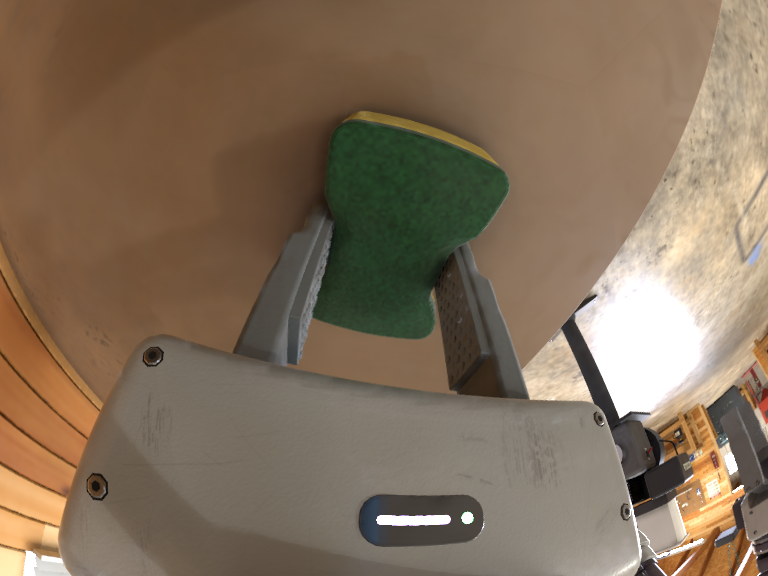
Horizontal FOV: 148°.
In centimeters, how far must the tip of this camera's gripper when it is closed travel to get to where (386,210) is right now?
4.0

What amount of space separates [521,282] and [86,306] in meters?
0.38

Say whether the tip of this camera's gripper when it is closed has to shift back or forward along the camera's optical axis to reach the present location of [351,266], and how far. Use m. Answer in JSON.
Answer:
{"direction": "back", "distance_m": 0.022}

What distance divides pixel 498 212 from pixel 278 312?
115mm

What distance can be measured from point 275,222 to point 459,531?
0.479 ft

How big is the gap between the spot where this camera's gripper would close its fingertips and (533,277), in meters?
0.09

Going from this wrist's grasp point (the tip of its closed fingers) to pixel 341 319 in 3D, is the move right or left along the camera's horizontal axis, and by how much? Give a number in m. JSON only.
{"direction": "left", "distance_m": 0.022}

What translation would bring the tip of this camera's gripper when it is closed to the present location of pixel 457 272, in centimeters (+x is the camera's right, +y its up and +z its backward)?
(2.6, -2.5, 3.3)

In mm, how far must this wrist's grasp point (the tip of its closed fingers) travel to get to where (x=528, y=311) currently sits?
111

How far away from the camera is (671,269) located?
1212mm

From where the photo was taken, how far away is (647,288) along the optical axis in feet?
4.31

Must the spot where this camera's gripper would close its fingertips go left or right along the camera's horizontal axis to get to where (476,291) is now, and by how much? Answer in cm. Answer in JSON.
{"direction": "right", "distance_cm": 3.0}

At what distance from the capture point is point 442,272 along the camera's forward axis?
0.415ft

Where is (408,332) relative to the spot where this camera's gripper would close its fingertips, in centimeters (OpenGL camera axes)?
(1.0, -5.2, -0.2)

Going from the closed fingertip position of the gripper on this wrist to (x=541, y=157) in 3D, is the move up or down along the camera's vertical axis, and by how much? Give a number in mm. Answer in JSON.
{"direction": "up", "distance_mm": 31}

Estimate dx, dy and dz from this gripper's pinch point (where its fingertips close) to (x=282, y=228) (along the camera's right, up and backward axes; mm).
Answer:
(-54, 0, -2)

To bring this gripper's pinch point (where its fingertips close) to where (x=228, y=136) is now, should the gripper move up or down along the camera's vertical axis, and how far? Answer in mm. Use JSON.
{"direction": "up", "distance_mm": 40}

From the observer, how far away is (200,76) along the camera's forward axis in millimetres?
91

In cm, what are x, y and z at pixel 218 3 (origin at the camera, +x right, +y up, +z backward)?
(-7.0, 12.0, -6.9)

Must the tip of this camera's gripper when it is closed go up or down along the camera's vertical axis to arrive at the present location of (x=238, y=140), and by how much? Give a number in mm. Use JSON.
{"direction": "up", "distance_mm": 37}
